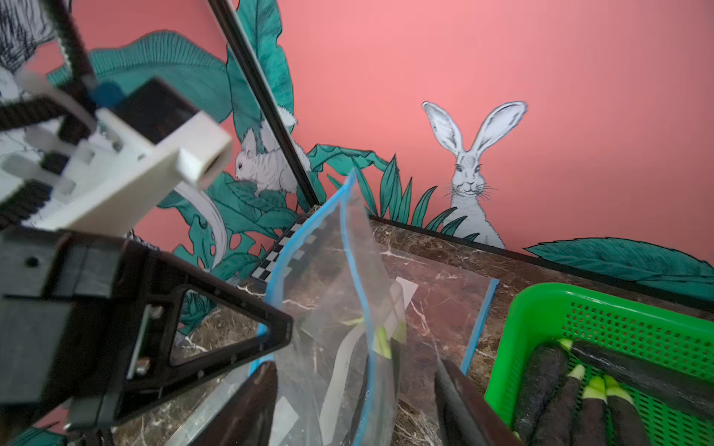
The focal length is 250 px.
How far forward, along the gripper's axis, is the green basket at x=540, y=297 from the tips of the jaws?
Looking down the gripper's axis, the fingertips are behind the green basket at x=540, y=297 by 21.7 cm.
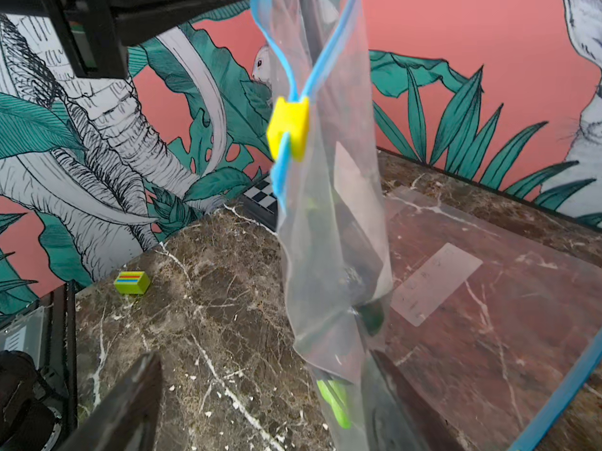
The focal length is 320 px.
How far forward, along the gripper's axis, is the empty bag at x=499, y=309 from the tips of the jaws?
Looking down the gripper's axis, the fingertips are behind the empty bag at x=499, y=309 by 22.8 cm.
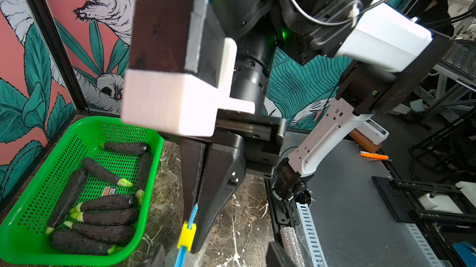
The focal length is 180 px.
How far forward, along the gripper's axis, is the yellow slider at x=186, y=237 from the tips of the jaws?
Looking down the gripper's axis, the fingertips are behind the yellow slider at x=186, y=237 by 2.2 cm.
